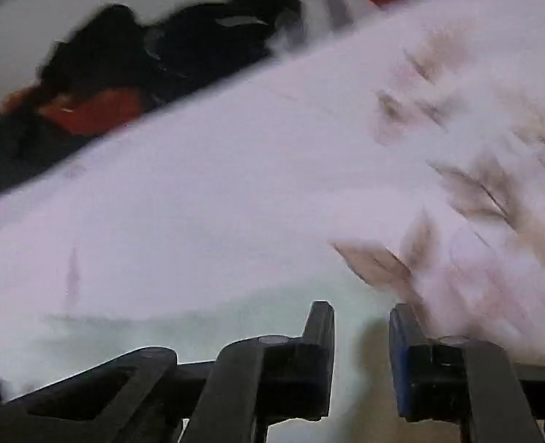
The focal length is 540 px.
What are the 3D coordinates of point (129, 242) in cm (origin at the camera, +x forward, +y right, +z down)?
(33.2, -8.9, 1.4)

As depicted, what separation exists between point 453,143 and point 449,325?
4.18 inches

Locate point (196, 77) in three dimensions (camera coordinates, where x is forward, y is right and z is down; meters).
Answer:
(1.106, -0.164, -0.296)

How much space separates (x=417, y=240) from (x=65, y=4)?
185.1 cm

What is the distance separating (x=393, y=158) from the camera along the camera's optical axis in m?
0.28

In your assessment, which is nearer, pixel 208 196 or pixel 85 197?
pixel 208 196

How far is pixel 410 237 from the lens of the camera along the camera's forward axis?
0.783 feet

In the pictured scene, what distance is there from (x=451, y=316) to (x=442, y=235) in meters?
0.04

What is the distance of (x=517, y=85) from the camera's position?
0.885ft

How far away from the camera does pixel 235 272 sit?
0.27m

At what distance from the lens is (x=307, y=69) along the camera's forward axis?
38.0 centimetres

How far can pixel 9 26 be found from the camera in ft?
5.71

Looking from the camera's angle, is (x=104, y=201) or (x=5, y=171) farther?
(x=5, y=171)

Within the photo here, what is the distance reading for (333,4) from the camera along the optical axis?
121.1 cm

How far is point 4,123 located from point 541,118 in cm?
137.0

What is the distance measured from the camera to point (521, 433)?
0.06m

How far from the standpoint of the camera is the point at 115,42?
4.326ft

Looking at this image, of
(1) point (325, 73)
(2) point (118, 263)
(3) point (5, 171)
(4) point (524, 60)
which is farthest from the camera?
(3) point (5, 171)

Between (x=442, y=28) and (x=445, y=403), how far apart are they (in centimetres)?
30.8

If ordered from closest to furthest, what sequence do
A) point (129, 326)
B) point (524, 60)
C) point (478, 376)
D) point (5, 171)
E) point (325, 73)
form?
point (478, 376)
point (129, 326)
point (524, 60)
point (325, 73)
point (5, 171)

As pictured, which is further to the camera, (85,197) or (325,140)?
(85,197)

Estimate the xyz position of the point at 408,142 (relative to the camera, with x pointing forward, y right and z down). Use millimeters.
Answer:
(282, 72, -42)

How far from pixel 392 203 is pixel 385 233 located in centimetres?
1.8
